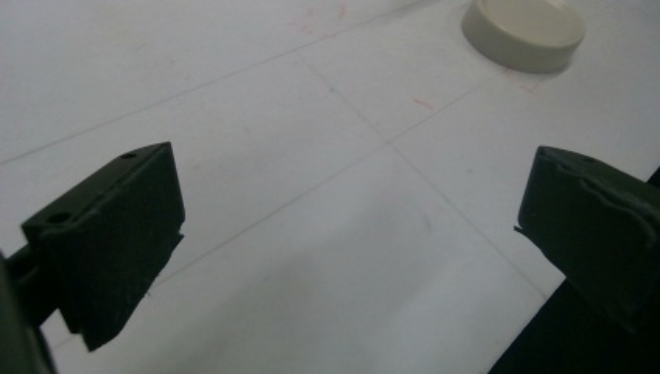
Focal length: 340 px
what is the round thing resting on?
a white surface with thin lines
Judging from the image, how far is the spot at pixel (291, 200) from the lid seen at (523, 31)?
~8.0 inches
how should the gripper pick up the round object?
grip it by its opposite sides
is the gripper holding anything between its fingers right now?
no, it's empty
